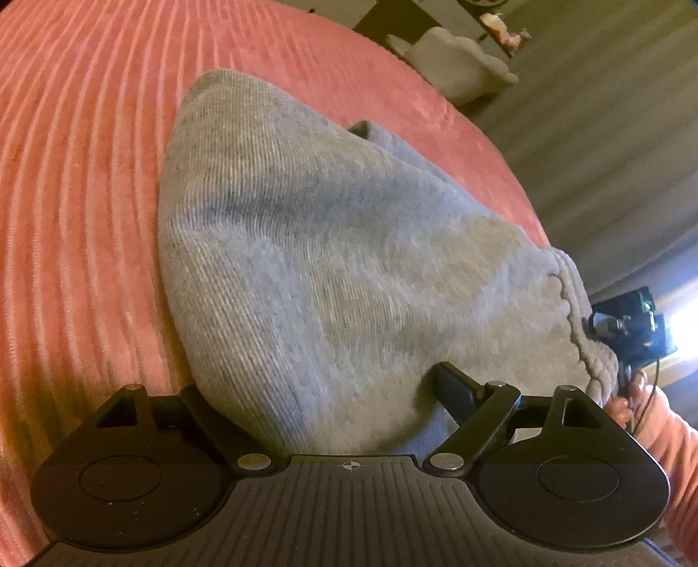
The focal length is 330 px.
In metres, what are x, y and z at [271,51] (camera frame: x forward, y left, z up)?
(0.201, 0.066, 0.188)

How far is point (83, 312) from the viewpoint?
8.3 cm

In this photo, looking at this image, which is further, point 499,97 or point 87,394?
point 499,97

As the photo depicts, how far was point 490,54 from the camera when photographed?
1096mm

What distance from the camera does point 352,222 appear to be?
122mm

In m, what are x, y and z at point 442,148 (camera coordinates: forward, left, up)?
(0.323, -0.098, 0.153)

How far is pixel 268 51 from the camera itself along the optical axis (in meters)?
0.199

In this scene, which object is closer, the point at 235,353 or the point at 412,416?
the point at 235,353

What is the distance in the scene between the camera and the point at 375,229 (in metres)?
0.131

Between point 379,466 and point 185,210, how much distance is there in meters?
0.083

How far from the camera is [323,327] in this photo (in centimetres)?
10.4

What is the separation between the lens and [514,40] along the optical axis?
1115mm

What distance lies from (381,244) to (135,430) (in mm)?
111

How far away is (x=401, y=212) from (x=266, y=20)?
0.257 m

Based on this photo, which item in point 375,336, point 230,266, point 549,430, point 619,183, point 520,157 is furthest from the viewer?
point 520,157

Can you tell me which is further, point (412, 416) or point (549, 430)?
point (412, 416)

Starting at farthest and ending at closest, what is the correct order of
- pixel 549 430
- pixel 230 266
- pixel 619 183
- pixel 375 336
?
pixel 619 183, pixel 375 336, pixel 230 266, pixel 549 430

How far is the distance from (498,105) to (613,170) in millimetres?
632

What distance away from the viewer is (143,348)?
0.095 metres

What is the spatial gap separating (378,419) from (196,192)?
0.320 feet

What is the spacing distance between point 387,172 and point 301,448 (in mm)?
106

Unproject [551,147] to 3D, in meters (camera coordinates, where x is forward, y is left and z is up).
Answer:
(1.047, -0.813, 0.569)

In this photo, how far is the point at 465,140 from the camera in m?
0.405
